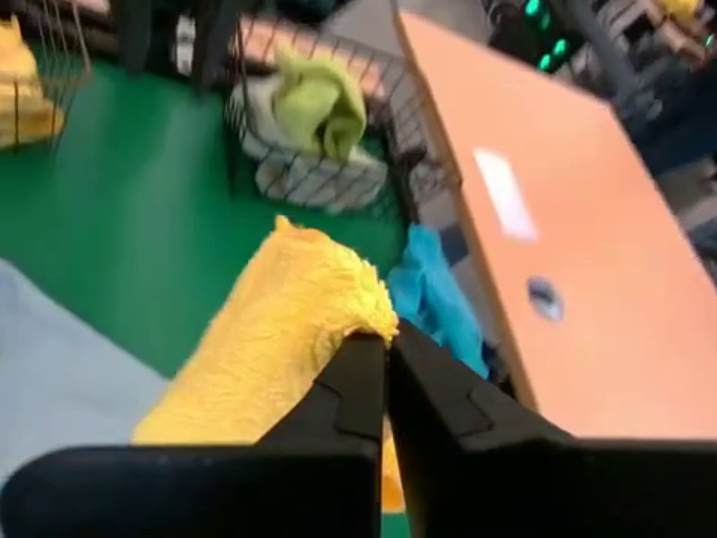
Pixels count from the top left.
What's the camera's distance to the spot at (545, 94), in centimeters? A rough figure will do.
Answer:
Its depth is about 120 centimeters.
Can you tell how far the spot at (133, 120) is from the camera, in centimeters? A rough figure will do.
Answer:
Depth: 55 centimeters.
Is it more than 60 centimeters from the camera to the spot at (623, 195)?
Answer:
Yep.
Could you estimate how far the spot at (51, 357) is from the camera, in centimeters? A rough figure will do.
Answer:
It's about 37 centimeters away.
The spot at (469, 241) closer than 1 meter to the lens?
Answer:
Yep.
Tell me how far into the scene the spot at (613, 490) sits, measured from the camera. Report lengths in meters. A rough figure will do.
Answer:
Estimated at 0.04 meters.
